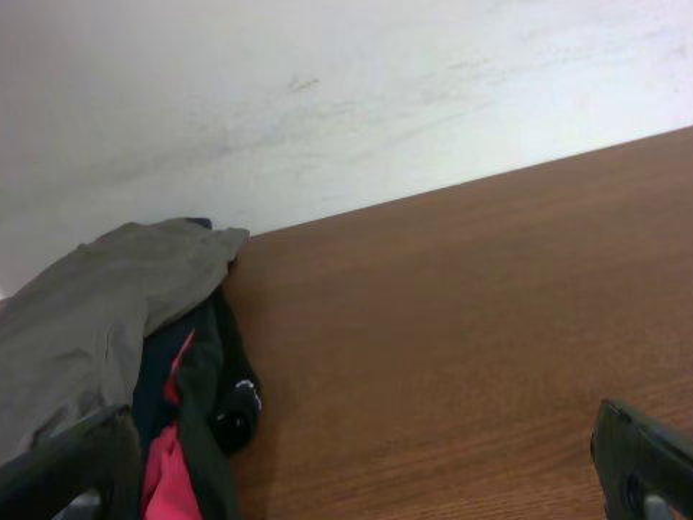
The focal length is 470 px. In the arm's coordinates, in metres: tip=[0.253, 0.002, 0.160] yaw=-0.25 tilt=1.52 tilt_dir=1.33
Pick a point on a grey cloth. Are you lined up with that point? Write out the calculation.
Grey cloth: at (42, 367)
Going straight down, the gripper lands: below the image
Gap right in the image ≈ -0.254 m
Gap up in the image ≈ 0.178 m
Image right, in the arm's axes = (cos(yaw), sin(yaw)) = (cos(-0.25), sin(-0.25)) = (0.969, -0.247)
Image up, in the arm's axes = (-sin(yaw), cos(yaw)) = (0.247, 0.969)
Move = gap right * image right + gap up * image up = -0.254 * (0.969, -0.247) + 0.178 * (0.247, 0.969) = (-0.202, 0.235) m
New position = tip + move = (0.253, 0.002) + (-0.202, 0.235) = (0.051, 0.237) m
Distance to move = sqrt((-0.202)^2 + 0.235^2) = 0.310 m
Lined up (within 0.02 m)? 0.310 >= 0.02, so no
